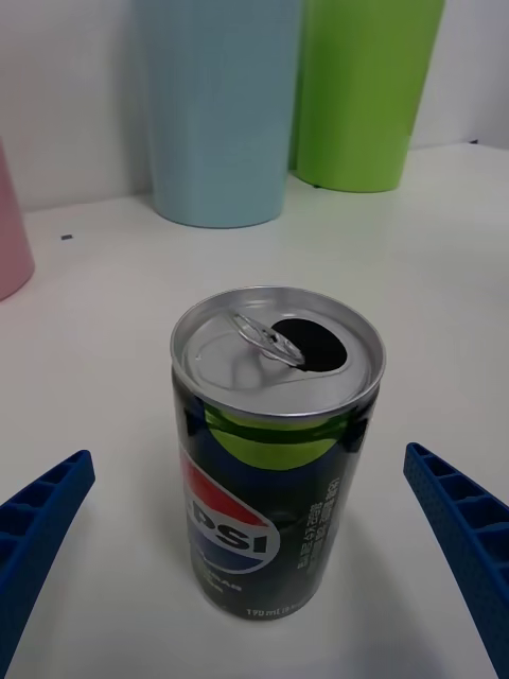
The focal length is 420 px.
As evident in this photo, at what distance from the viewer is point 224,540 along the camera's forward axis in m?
0.12

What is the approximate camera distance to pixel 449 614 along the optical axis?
0.14 m

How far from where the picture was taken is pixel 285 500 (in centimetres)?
9.9

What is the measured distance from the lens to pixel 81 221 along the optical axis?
449 mm

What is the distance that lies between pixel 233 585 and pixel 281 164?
40.7 centimetres

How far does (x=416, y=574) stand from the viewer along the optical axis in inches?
6.15

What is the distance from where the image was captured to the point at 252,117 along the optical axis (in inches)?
15.12

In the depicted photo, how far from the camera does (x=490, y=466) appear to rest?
19.7 centimetres

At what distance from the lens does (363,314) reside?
1.008 ft

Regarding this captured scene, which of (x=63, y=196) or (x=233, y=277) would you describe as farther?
(x=63, y=196)

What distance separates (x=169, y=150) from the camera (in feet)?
1.34

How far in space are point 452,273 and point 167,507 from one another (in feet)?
1.03

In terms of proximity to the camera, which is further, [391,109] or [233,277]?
[391,109]

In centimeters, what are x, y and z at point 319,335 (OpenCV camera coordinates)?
(1.7, -0.2, 10.9)

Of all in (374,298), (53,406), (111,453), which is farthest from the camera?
(374,298)

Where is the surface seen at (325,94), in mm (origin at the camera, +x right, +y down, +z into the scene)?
(88, -303, 508)

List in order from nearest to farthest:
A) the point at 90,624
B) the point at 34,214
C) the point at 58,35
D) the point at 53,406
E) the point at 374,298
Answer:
the point at 90,624 → the point at 53,406 → the point at 374,298 → the point at 58,35 → the point at 34,214

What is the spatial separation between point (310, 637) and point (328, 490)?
0.07 metres

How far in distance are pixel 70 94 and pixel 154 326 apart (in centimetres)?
30.8

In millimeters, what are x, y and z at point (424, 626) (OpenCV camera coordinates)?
(59, 98, 142)

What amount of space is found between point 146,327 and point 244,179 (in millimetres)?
210

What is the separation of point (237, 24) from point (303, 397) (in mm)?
365
